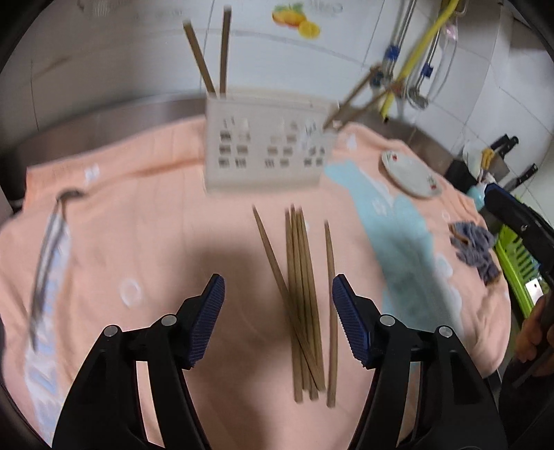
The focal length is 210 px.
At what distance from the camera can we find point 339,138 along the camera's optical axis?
45.0 centimetres

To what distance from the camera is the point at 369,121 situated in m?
0.455

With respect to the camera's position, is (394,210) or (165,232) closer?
(165,232)

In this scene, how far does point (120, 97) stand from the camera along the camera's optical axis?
22.5cm

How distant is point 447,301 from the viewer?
24.8cm

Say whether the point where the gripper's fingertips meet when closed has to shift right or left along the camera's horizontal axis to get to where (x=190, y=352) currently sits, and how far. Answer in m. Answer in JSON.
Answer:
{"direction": "left", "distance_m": 0.031}

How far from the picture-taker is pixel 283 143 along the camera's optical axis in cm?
26.3

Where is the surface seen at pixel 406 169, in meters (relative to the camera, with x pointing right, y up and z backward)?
(0.350, 0.149, -0.497)

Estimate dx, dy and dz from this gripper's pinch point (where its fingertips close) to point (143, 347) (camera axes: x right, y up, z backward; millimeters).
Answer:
(-51, -12, 71)

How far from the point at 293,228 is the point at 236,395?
0.681 feet

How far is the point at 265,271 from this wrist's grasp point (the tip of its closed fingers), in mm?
103

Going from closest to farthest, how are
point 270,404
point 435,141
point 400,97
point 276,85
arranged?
point 270,404 < point 276,85 < point 400,97 < point 435,141

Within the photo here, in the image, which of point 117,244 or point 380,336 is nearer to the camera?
point 380,336

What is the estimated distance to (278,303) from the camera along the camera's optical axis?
20.9 cm

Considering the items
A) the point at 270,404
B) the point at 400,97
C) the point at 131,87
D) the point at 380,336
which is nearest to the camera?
the point at 380,336

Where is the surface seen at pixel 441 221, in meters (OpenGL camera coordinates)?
(0.375, 0.006, -0.388)

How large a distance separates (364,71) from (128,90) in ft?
1.544

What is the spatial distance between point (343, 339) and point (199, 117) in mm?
365

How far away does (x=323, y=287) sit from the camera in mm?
233

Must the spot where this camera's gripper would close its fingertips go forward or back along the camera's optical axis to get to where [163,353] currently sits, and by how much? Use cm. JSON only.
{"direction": "back", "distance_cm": 7.6}

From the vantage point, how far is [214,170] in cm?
26.7

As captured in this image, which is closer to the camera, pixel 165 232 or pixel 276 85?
pixel 165 232

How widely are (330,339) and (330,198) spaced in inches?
8.89

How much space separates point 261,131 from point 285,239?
13.6 cm

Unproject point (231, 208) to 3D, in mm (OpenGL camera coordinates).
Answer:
(-64, 21, -283)

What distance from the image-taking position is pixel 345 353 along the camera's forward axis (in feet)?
0.601

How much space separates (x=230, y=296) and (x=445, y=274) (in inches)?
13.88
